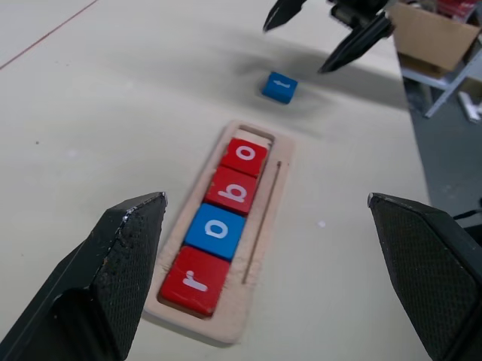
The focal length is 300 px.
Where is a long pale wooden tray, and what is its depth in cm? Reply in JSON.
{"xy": [224, 326], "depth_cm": 16.0}
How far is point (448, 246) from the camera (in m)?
0.06
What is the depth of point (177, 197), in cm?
20.7
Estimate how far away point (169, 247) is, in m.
0.18
